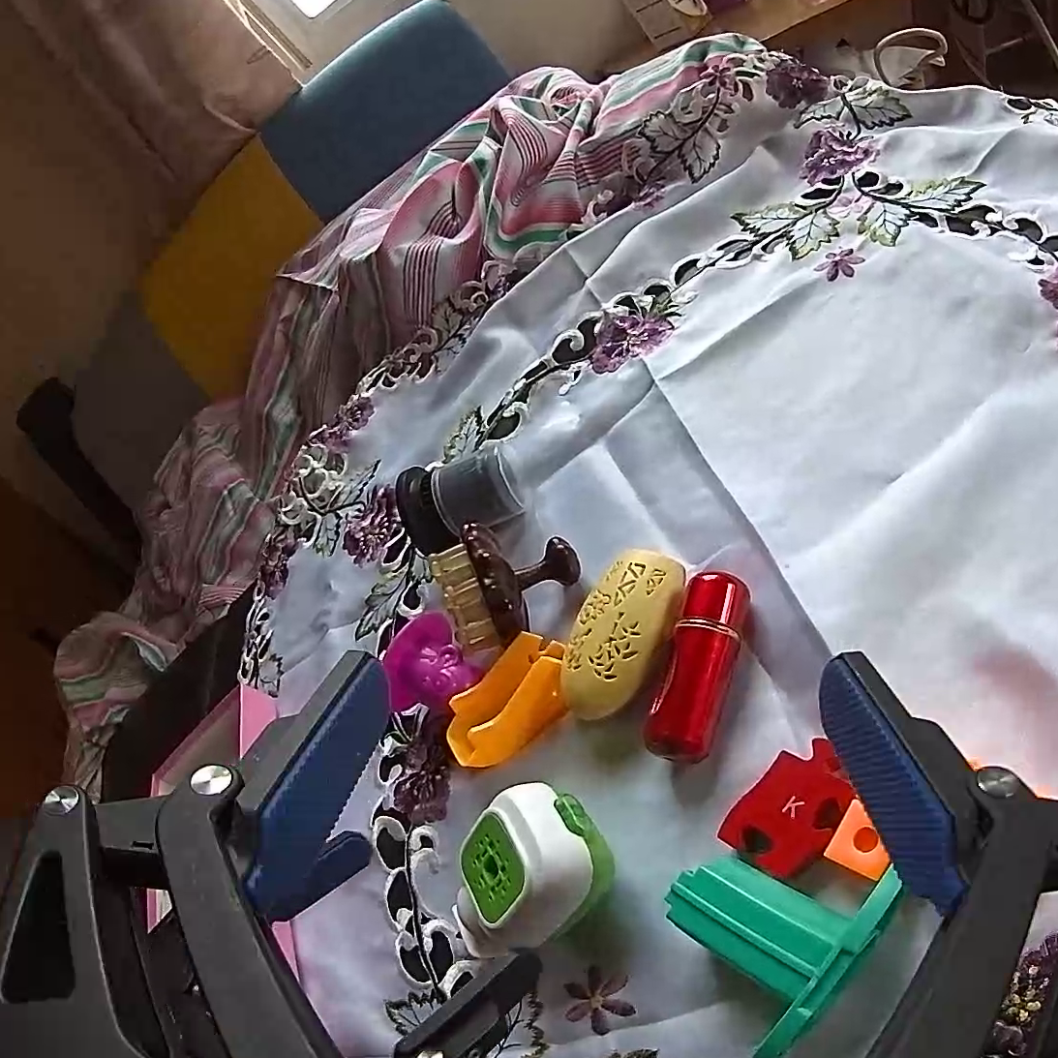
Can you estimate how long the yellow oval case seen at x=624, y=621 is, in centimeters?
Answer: 7.5 centimeters
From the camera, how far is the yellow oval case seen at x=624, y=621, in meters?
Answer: 0.231 meters
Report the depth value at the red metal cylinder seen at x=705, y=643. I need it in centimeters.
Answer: 20.8 centimeters
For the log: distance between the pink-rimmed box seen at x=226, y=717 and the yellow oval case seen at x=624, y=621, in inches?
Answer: 13.4 inches
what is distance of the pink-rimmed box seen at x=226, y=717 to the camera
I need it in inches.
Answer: 14.1 inches
